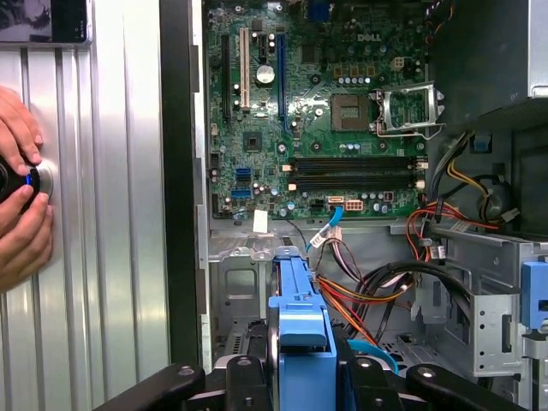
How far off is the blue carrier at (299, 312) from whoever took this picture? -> Looks like 134 mm.
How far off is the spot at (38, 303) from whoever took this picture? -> Looks like 399 mm.
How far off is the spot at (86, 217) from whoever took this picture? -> Looks like 397 mm.
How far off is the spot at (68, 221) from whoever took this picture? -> Looks like 397 mm.
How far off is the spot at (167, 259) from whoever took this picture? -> Looks like 226 mm.
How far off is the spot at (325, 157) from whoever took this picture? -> Looks like 375 mm.
